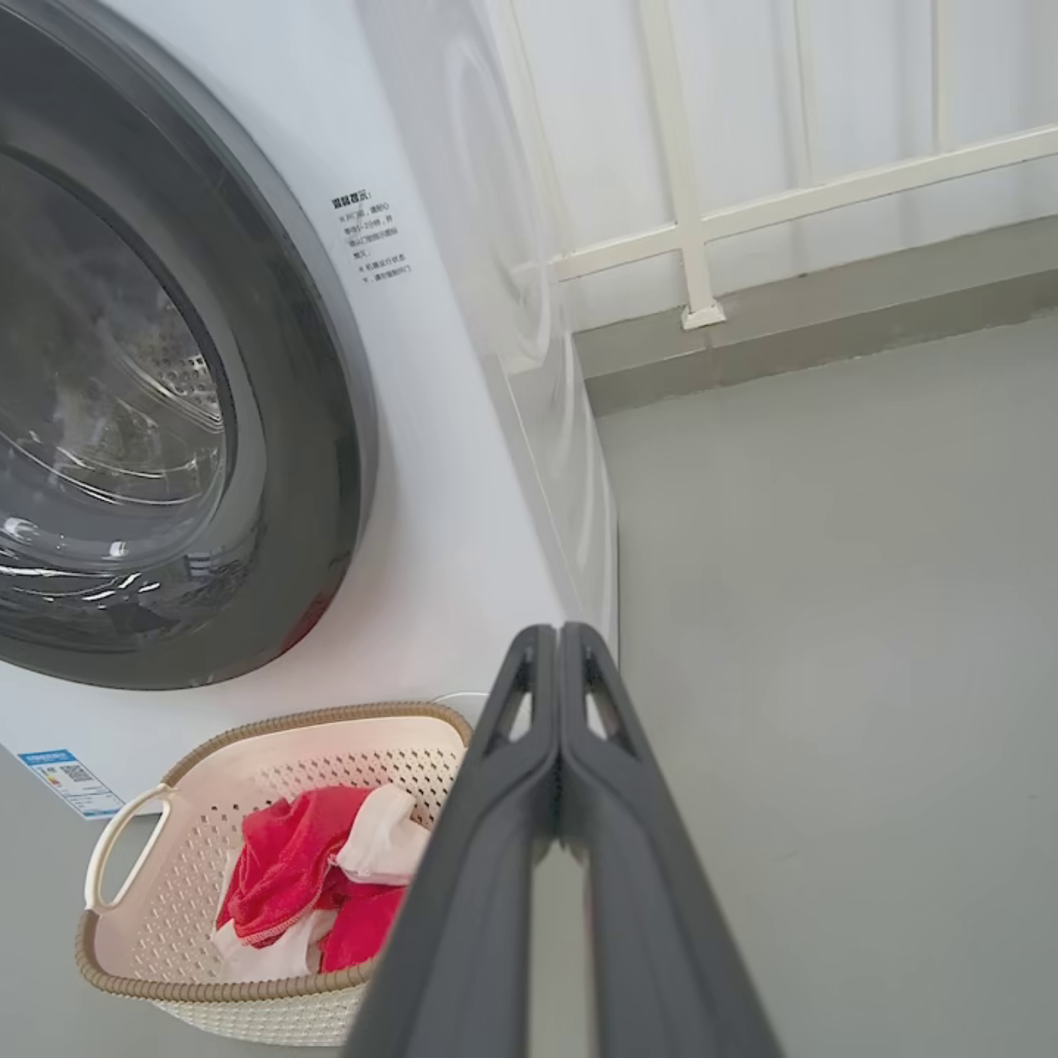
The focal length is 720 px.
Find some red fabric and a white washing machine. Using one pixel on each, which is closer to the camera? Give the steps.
Red fabric: pixel (296, 832), depth ≈ 55.6 cm
White washing machine: pixel (81, 269), depth ≈ 44.8 cm
Depths: 44.8 < 55.6
Closer: white washing machine
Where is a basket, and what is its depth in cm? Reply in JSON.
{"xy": [400, 739], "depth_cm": 64.4}
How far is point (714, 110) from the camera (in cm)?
123.1
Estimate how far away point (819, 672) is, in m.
0.72
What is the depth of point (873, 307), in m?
1.20
